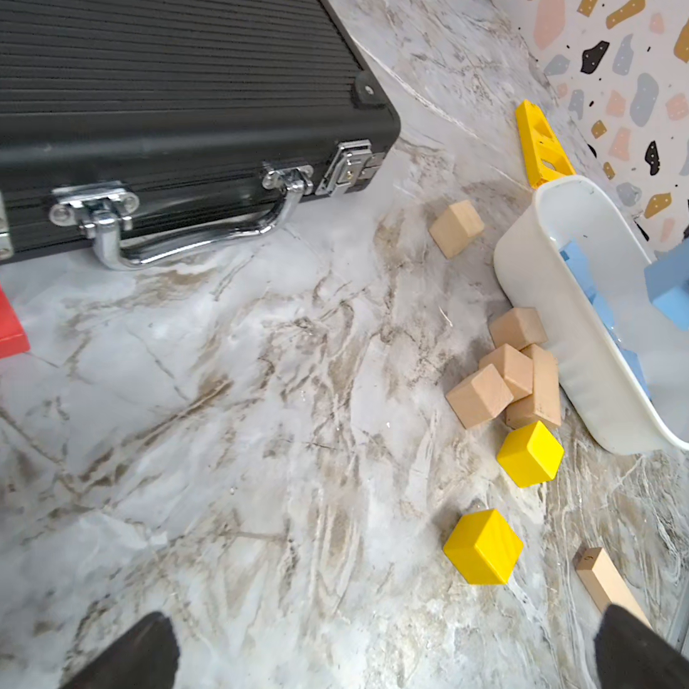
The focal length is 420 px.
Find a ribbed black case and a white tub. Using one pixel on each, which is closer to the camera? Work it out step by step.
Ribbed black case: pixel (169, 98), depth ≈ 19.2 cm
White tub: pixel (632, 424), depth ≈ 34.5 cm
Comparison: 19.2 < 34.5
Answer: ribbed black case
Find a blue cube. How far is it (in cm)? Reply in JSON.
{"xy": [670, 275], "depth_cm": 23.2}
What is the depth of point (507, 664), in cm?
25.9
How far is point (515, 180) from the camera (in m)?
0.480
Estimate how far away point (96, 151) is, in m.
0.167
